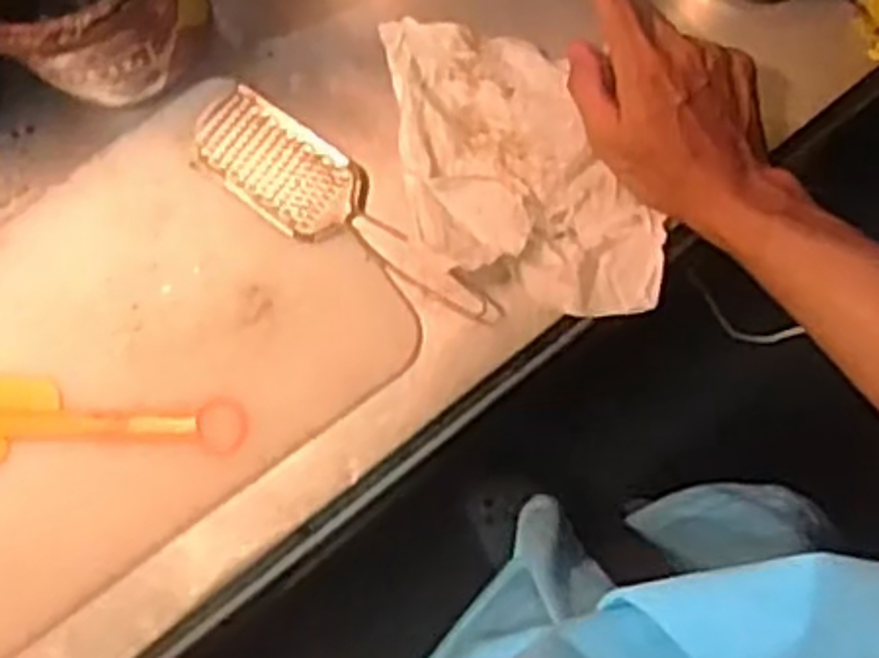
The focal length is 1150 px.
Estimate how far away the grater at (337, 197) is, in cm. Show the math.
Opposite edges: (202, 113), (492, 321)
Physical size ≈ 19.5 cm
Apparent size = √((492 - 202)² + (321 - 113)²) = 357 px
Distance from the camera = focal length × physical size / apparent size = 1150 × 19.5 / 357 = 62.8 cm
